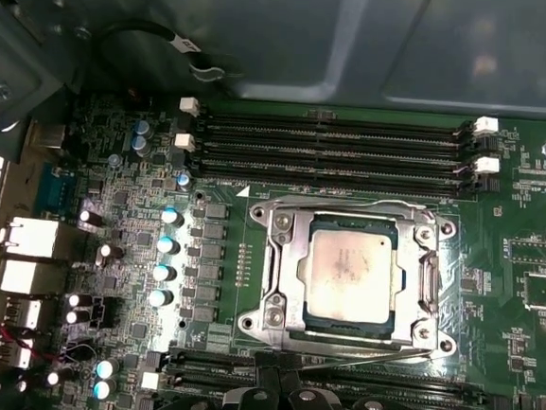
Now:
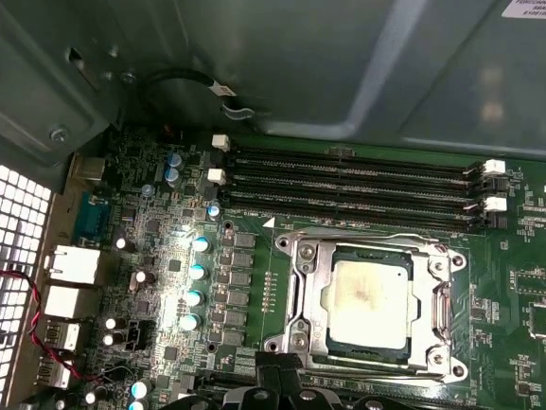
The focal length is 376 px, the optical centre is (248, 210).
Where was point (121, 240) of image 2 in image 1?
[85, 213]
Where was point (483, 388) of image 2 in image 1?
[472, 364]
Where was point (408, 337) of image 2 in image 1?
[391, 310]
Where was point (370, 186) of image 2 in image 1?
[352, 150]
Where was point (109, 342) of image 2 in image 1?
[72, 319]
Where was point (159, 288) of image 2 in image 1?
[127, 263]
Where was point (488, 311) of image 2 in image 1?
[479, 281]
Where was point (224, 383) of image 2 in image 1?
[195, 361]
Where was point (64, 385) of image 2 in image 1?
[25, 365]
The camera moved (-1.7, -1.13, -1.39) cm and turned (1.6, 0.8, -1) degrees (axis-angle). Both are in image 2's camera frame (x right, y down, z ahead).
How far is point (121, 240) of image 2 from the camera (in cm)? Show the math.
Same point in image 1: (85, 213)
Lens distortion: small
With the camera's turn undone = (85, 213) rotated by (-1.6, -0.8, 1) degrees = (79, 221)
Shift in x = 79 - 121 = -42 px
Pixels from centre = 79 - 248 = -169 px
Depth = (focal length × move right - pixels from centre × move ahead) / shift = (376 × (-1.7) - (-169) × (-1.39)) / (-42) = (-639.2 - 234.91) / (-42) = -874.11 / (-42) = 20.8 cm
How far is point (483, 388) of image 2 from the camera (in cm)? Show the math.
Same point in image 1: (472, 364)
Lens distortion: small
With the camera's turn undone = (472, 364) rotated by (-1.6, -0.8, 1) degrees = (465, 379)
Shift in x = 465 - 483 = -18 px
Pixels from centre = 465 - 248 = 217 px
Depth = (focal length × move right - pixels from centre × move ahead) / shift = (376 × (-1.7) - 217 × (-1.39)) / (-18) = (-639.2 - (-301.63)) / (-18) = -337.57 / (-18) = 18.8 cm
